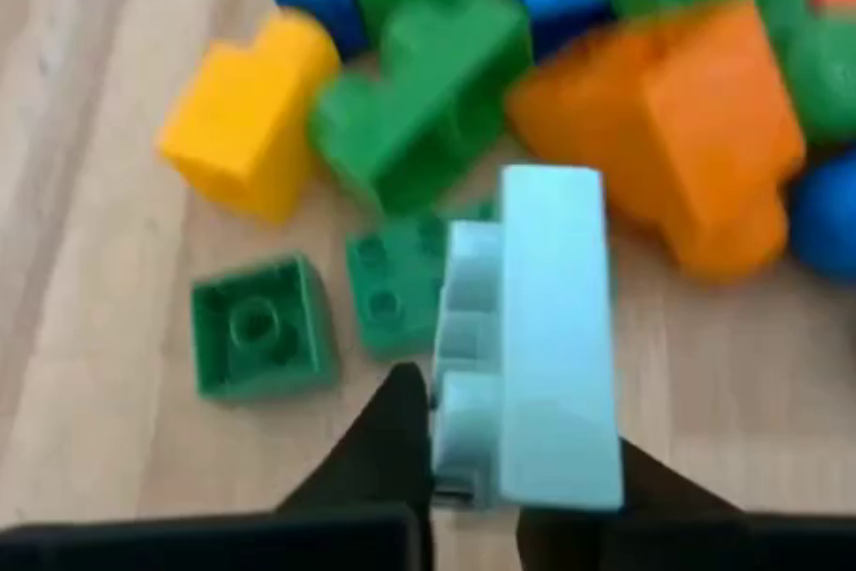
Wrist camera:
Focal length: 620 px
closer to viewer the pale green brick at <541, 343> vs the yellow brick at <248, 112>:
the pale green brick
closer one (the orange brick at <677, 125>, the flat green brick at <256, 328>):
the orange brick
